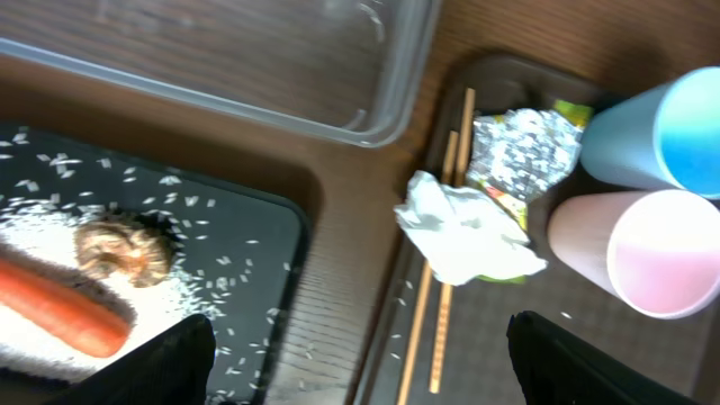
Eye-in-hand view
Prompt: What's your best estimate of how long the white napkin seen at (470, 241) is?
[a] 0.199 meters [b] 0.098 meters [c] 0.400 meters
Response: [b]

Prompt: I need the width of the white napkin seen at (470, 241).
[a] 0.064 meters [b] 0.138 meters
Response: [a]

Prompt: For the light blue cup seen at (650, 140) and the pink cup seen at (636, 237), which is farther from the camera?
[a] the light blue cup [b] the pink cup
Response: [b]

Prompt: Along the viewing direction, how far away is the white napkin seen at (470, 241)?
[a] 0.255 meters [b] 0.449 meters
Response: [a]

